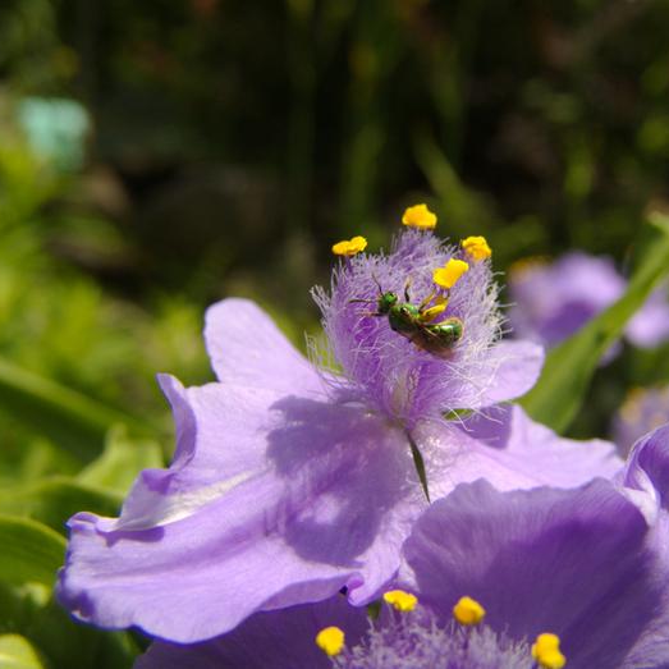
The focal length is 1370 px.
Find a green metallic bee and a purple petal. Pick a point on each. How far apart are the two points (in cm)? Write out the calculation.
Green metallic bee: at (420, 321), depth ≈ 9.2 cm
Purple petal: at (256, 522), depth ≈ 8.3 cm
Gap across the image ≈ 1.6 cm
Depth gap = 9.2 − 8.3 = 0.9 cm
Distance = √(gap across the image² + depth gap²) = √(1.6² + 0.9²) = 1.8 cm
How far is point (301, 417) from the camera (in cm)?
9.2
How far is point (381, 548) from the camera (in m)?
0.082
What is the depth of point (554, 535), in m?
0.076
